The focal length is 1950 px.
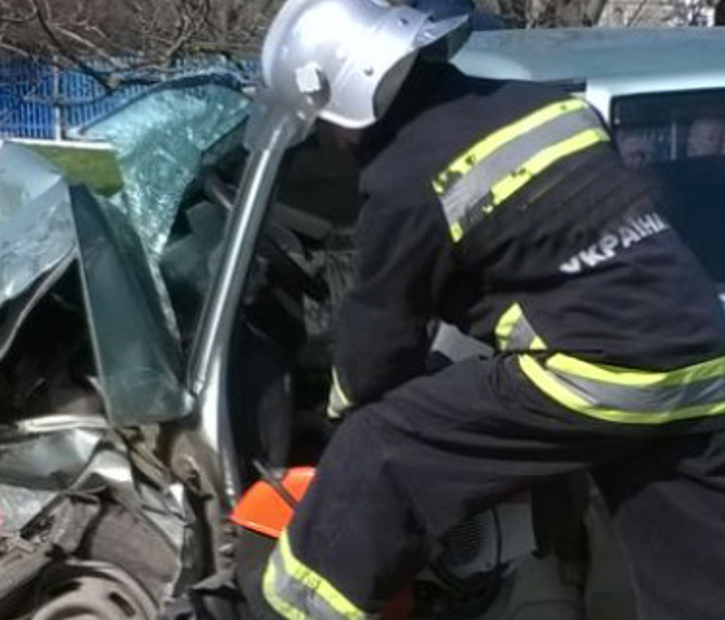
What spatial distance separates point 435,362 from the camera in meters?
4.26

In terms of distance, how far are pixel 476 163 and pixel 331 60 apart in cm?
36

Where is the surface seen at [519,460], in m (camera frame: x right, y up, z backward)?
(0.32, -0.31, -3.95)

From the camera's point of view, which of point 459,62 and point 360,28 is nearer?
point 360,28

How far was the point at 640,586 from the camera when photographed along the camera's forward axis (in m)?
4.06

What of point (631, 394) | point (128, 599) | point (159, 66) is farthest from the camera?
point (159, 66)

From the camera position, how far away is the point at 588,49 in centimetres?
482

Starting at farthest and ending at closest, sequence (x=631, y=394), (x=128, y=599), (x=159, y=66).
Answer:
(x=159, y=66), (x=128, y=599), (x=631, y=394)

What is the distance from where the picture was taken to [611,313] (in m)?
3.85

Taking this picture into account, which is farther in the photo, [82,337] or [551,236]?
[82,337]

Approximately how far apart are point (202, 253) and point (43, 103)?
3094 millimetres

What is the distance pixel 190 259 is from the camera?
4.85m

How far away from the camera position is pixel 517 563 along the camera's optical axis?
438cm

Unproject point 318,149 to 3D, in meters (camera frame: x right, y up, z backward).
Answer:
(-0.11, 0.39, -4.78)

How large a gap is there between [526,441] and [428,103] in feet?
2.34

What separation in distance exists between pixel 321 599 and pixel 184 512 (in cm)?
58

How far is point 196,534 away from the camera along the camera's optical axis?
4.46 metres

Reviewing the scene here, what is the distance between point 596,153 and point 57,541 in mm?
1555

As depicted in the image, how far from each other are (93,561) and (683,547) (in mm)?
1400

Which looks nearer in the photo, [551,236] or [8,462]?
[551,236]

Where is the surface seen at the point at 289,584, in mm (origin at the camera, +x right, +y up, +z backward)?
(-154, -573, -4051)

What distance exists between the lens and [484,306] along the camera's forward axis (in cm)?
401

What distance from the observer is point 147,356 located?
14.6 ft
